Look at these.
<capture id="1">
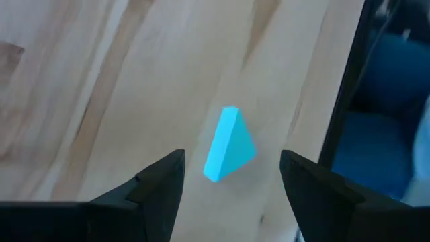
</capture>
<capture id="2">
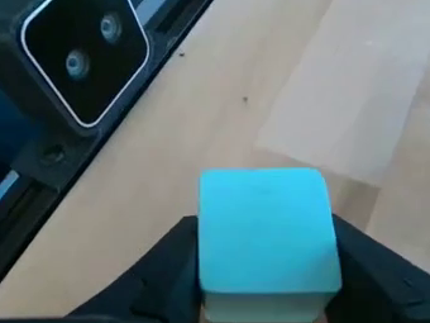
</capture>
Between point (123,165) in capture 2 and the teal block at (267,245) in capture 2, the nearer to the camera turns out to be the teal block at (267,245) in capture 2.
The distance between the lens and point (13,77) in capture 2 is 12.0 cm.
